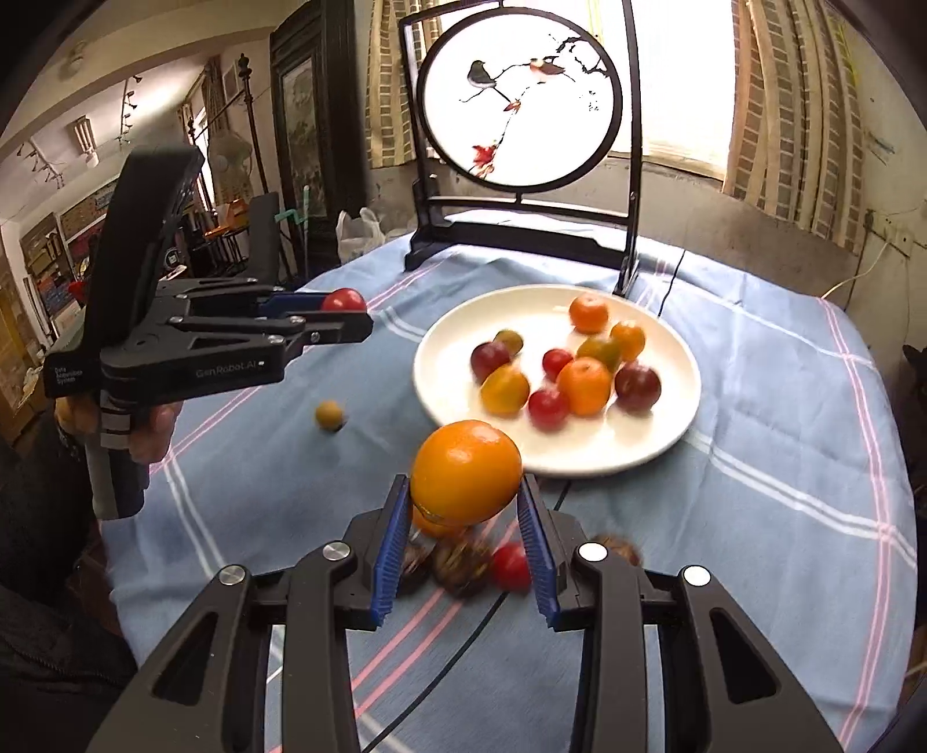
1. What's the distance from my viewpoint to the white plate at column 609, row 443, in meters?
That's 0.256 meters.
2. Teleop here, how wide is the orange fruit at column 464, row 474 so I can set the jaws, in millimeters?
That'd be about 34 millimeters.
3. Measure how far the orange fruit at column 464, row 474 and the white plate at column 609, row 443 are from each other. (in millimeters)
Roughly 186 millimeters.
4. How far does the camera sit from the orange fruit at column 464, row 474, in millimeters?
I'd say 106 millimeters.
